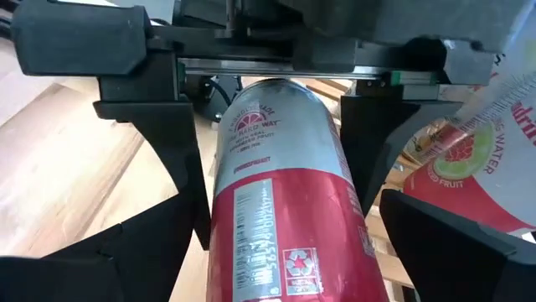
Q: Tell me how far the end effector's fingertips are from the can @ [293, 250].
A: 3.2 cm
